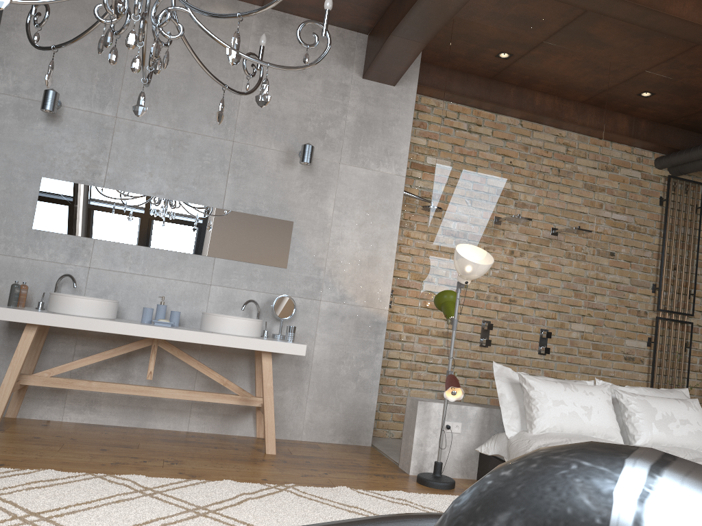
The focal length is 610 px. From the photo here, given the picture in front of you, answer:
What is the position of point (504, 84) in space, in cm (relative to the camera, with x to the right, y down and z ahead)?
(119, -138, 470)

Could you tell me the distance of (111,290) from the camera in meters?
4.43

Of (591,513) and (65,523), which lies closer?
(591,513)

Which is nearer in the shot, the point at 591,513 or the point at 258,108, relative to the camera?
the point at 591,513

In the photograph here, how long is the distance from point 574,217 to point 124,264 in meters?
3.46

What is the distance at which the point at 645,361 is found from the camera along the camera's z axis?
490 centimetres

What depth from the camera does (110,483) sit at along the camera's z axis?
3009mm

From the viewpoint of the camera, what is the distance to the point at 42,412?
14.0 ft

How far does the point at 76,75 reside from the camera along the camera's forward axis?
4452 millimetres

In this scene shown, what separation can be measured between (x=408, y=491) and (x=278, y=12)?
12.2 feet

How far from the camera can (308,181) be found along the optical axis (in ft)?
16.0

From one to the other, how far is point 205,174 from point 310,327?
1436 millimetres

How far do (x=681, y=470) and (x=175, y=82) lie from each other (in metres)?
4.79

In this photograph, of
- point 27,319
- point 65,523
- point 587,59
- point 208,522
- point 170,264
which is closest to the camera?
point 65,523

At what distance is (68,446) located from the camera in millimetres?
3635

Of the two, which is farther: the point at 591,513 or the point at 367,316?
the point at 367,316

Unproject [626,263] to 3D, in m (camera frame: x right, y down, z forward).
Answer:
(2.22, 0.00, 4.90)

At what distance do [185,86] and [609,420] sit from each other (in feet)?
12.8

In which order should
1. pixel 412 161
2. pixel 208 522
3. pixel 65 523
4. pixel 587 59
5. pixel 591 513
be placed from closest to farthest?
pixel 591 513 → pixel 65 523 → pixel 208 522 → pixel 587 59 → pixel 412 161

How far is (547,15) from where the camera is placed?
14.6ft

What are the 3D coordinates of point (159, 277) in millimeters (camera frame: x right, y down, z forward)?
(-1427, 110, 4529)

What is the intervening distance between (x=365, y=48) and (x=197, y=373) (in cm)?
296

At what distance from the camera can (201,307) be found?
15.1 feet
